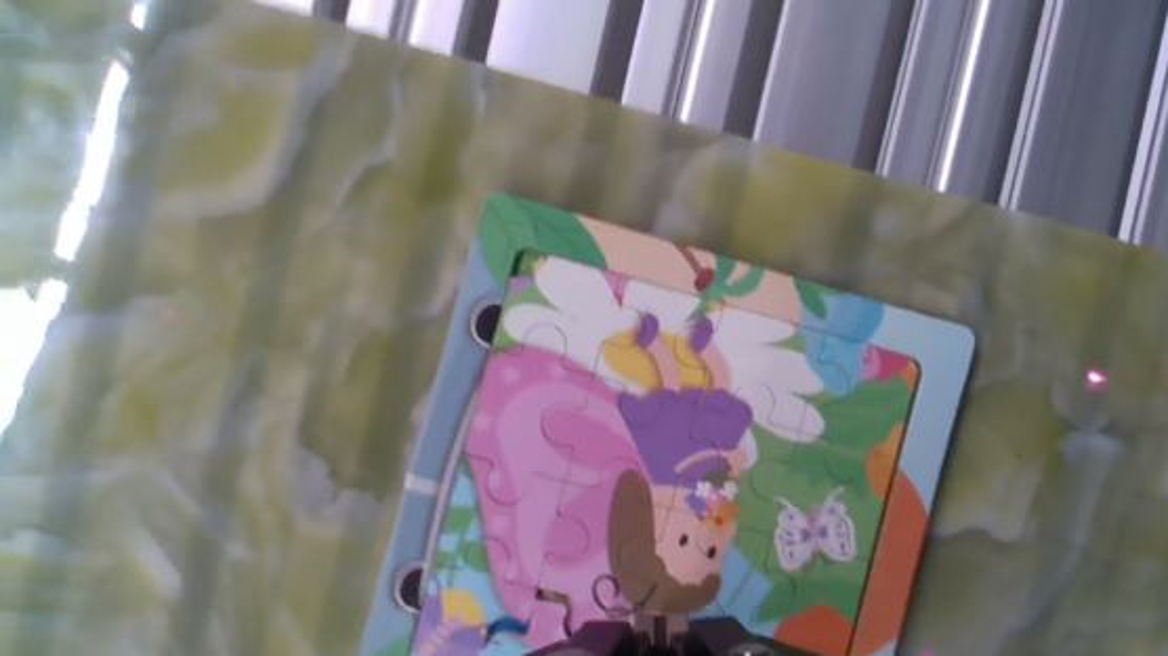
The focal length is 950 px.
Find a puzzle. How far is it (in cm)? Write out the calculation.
Location: (687, 427)
Endpoints: (423, 437), (911, 571)
Apparent size = √((911 − 423)² + (571 − 437)²) = 506 px
True size ≈ 14.8 cm
Distance from the camera = focal length × true size ÷ apparent size = 950 × 14.8 ÷ 506 = 27.8 cm
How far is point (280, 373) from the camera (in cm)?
27.1
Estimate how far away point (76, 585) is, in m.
0.266
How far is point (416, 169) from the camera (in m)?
0.275
